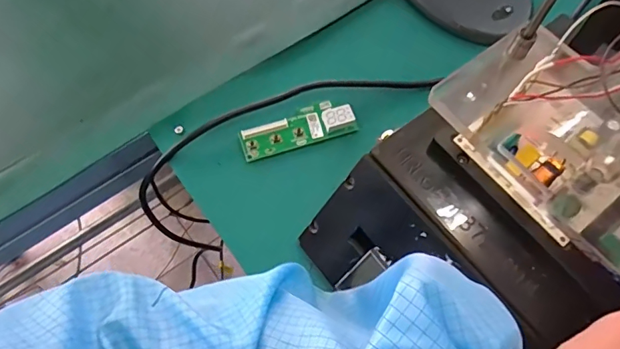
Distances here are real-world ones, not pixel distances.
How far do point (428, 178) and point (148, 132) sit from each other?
0.795 feet

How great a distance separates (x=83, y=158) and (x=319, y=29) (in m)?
0.24

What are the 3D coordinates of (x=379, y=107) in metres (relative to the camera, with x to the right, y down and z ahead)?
(0.063, -0.060, 0.419)

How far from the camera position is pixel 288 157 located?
396 millimetres

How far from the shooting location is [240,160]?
39.2cm

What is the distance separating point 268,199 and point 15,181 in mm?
209

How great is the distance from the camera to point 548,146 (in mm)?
295

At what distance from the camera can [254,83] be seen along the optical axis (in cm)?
41.9

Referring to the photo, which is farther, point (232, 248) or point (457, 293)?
point (232, 248)

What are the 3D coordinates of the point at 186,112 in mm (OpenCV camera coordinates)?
(-107, -54, 400)

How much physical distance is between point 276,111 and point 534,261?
0.769ft

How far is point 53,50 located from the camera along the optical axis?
1.482 feet

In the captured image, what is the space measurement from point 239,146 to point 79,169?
13.2cm

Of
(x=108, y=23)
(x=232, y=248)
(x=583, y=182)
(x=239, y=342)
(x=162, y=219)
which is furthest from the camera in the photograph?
(x=162, y=219)

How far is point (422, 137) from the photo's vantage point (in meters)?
0.30

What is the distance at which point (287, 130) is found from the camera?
1.308 ft

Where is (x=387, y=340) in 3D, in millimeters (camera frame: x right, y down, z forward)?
(29, 63, 174)

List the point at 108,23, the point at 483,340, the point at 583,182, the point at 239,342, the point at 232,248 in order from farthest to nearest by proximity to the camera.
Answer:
the point at 108,23 > the point at 232,248 > the point at 583,182 > the point at 239,342 > the point at 483,340

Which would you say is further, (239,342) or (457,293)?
(239,342)

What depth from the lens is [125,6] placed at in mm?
464

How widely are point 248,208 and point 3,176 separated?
203mm

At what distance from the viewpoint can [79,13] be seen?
0.45m
